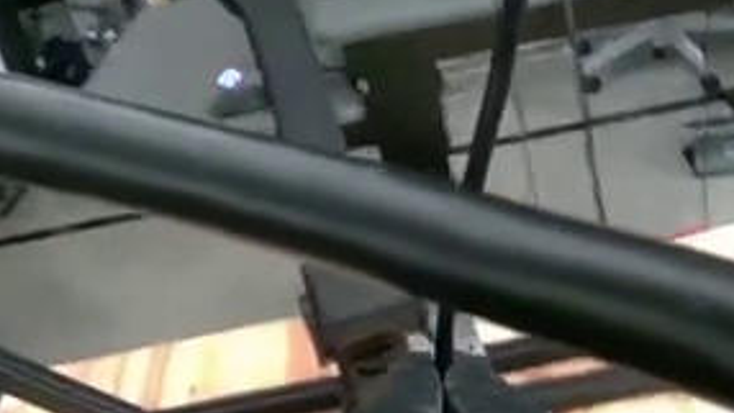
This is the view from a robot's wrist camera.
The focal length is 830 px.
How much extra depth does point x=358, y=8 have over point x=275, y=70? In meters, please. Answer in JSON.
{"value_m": 0.32}

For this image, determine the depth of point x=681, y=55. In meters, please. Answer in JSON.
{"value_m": 2.97}

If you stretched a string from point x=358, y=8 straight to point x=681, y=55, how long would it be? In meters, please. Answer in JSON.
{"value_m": 2.42}

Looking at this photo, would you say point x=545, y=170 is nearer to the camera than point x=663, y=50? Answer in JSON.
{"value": true}

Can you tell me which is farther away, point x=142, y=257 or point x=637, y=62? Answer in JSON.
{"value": "point x=637, y=62"}

